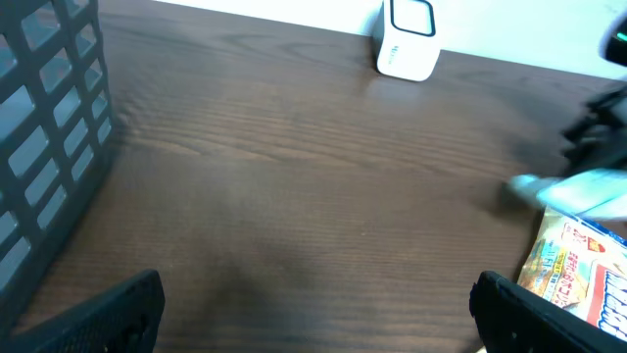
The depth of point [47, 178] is 181 mm.
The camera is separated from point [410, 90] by 477 mm.
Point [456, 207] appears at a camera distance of 329 mm.
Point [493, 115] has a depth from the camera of 484 mm.
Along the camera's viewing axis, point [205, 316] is 208 mm out.
